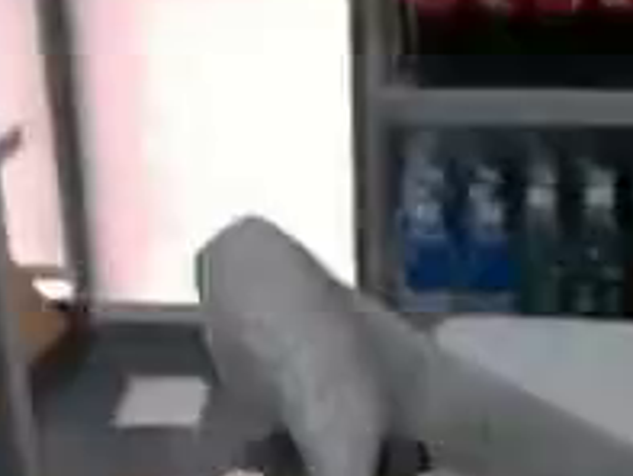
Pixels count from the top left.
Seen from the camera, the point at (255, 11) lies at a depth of 192 centimetres.
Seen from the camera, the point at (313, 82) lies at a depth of 196 centimetres.
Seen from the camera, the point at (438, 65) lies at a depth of 131 centimetres.
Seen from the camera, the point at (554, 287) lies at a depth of 135 centimetres.
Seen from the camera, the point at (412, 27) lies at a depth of 130 centimetres.
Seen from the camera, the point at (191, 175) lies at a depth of 206 centimetres.
